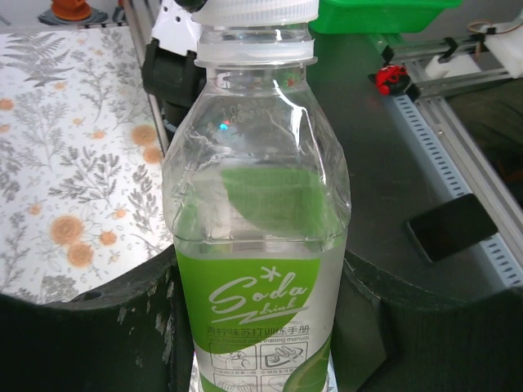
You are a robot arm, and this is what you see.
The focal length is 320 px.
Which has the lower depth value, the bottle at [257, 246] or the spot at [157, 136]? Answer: the bottle at [257, 246]
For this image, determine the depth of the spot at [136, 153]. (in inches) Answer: ~19.4 in
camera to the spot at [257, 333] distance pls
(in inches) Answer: ~3.8 in
